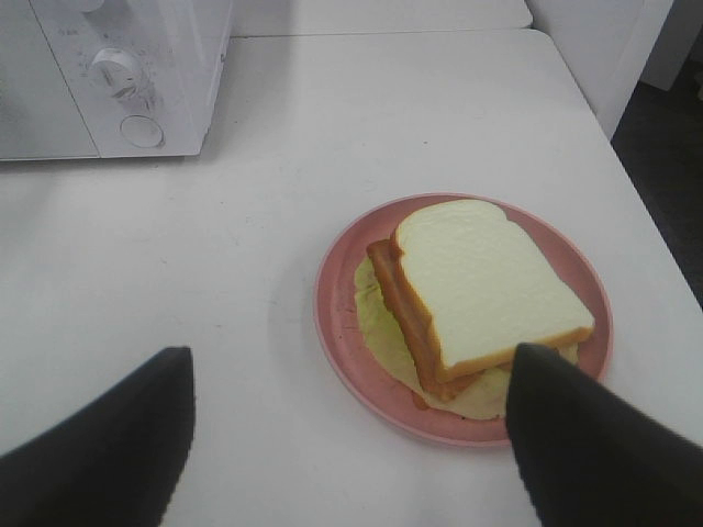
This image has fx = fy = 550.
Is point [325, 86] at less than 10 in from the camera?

no

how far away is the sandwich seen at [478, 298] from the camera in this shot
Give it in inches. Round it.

Looks like 14 in.

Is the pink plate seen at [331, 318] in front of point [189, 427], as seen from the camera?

no

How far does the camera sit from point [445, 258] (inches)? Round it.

Maybe 15 in.

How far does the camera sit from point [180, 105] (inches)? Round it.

Approximately 19 in.

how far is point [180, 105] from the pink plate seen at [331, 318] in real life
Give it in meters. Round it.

0.23 m

